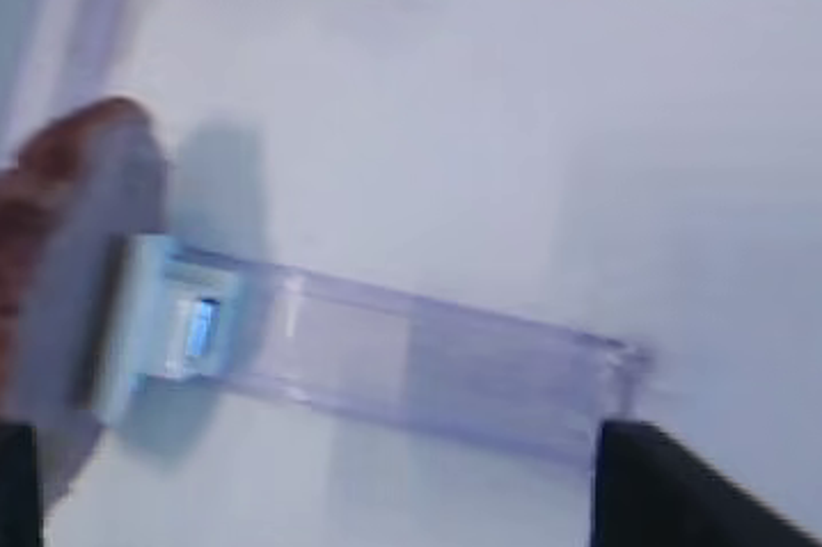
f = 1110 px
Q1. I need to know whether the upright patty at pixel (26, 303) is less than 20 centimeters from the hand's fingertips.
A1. yes

